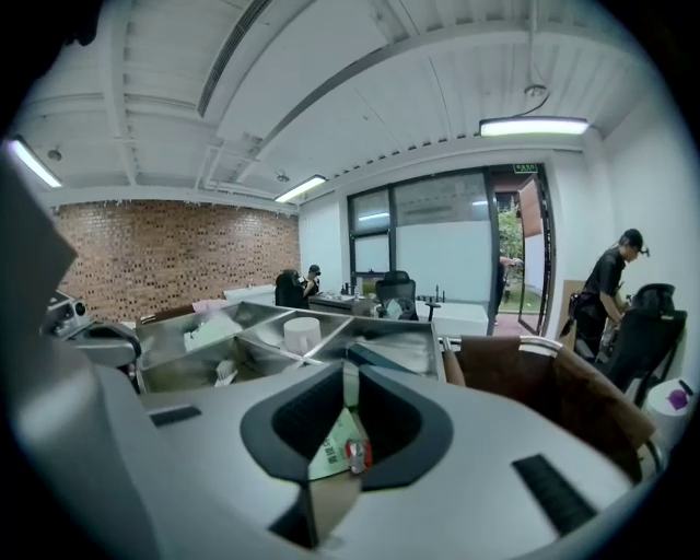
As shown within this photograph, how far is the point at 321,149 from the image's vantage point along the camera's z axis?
1.94m

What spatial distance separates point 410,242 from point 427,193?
84.6cm

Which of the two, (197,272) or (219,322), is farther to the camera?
(197,272)

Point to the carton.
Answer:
(335,448)

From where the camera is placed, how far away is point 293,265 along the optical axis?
11.842ft

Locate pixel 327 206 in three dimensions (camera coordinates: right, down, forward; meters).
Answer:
(-0.430, -1.402, 3.043)

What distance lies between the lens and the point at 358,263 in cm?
313.6

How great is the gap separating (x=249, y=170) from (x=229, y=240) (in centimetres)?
130.6

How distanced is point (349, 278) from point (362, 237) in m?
0.81

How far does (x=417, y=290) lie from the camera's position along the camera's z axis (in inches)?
102.11

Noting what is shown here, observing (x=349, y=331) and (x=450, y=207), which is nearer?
(x=349, y=331)

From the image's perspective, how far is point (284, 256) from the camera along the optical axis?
135.04 inches

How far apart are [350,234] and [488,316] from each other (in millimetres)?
2723

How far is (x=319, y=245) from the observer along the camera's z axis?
10.713 ft

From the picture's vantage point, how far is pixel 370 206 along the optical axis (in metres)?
2.86

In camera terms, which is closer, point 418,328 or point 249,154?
point 418,328

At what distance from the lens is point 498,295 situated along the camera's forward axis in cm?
189.6

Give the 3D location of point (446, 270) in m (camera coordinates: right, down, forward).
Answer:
(1.486, -0.110, 2.302)
